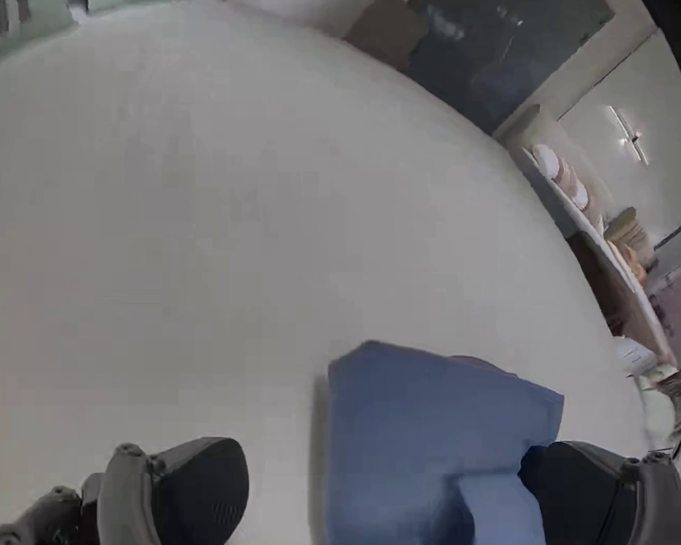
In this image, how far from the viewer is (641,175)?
7.781ft

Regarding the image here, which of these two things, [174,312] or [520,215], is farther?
[520,215]

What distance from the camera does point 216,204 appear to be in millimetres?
206

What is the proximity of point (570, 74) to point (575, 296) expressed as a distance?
2.928 m

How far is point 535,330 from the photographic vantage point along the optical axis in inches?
12.81

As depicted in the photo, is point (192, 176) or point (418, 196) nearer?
point (192, 176)

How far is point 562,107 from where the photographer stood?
7.088 feet

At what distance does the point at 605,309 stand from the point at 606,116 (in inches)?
99.31

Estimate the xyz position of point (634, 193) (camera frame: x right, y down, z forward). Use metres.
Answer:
(3.879, -1.262, 2.596)

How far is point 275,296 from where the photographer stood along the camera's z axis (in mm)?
185

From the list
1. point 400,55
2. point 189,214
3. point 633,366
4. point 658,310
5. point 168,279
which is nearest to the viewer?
point 168,279

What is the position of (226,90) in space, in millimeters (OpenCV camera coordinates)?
(-148, -223, 314)

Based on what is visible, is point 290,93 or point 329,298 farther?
point 290,93

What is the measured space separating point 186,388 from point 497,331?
0.285m

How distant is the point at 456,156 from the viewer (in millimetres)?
581

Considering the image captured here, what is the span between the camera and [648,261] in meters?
3.321

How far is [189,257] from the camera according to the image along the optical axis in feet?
0.566

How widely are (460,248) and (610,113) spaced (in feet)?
11.775

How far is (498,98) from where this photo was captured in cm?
227.9

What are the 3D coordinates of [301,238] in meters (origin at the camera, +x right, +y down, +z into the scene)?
(-0.030, -0.026, 0.226)

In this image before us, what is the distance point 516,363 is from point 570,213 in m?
2.023

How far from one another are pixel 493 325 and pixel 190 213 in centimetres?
29.6

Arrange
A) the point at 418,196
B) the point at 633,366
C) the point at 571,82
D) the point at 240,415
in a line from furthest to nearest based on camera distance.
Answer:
the point at 571,82 > the point at 633,366 > the point at 418,196 > the point at 240,415
